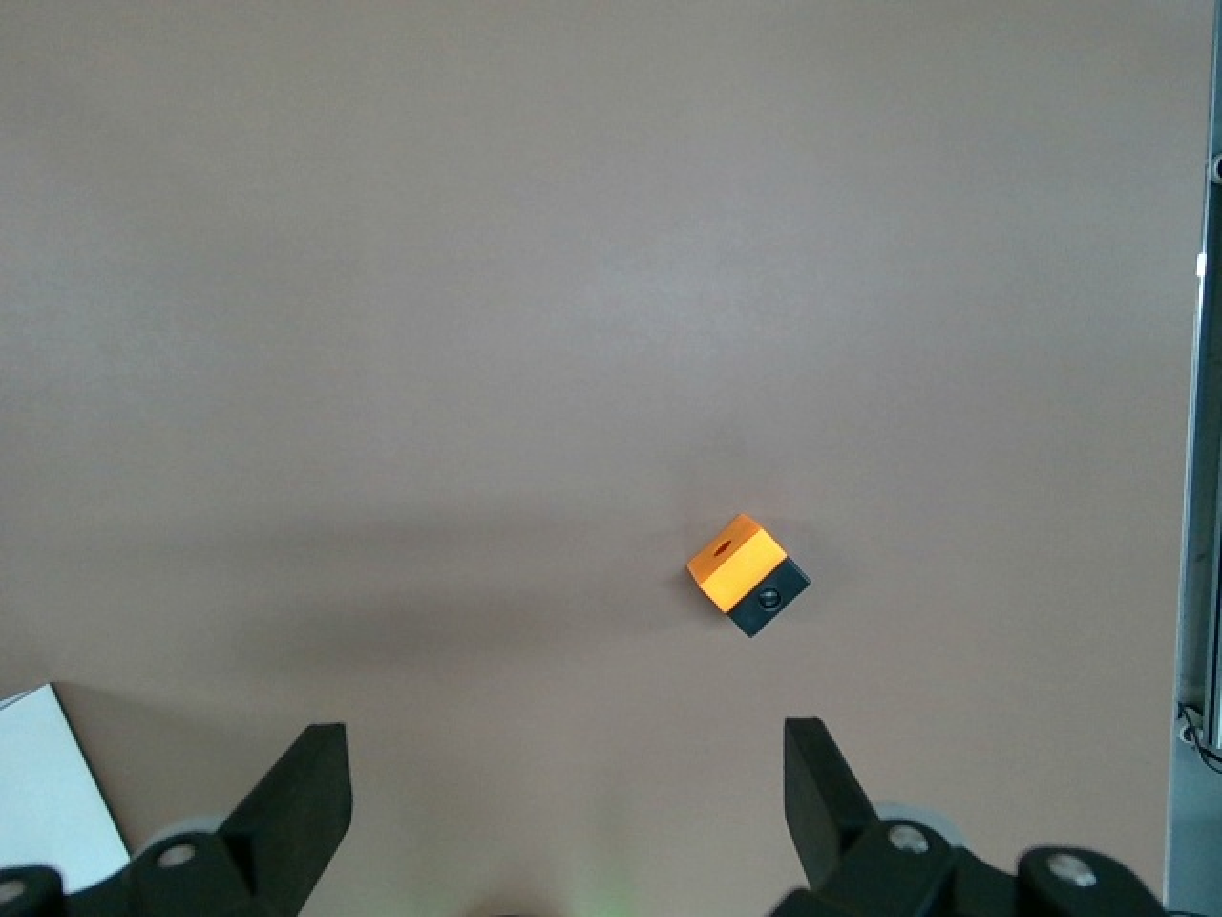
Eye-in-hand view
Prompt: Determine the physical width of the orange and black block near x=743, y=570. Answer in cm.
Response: 8.6

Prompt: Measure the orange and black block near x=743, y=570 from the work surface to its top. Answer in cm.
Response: 7.6

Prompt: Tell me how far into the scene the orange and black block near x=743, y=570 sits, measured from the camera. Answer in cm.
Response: 60.8

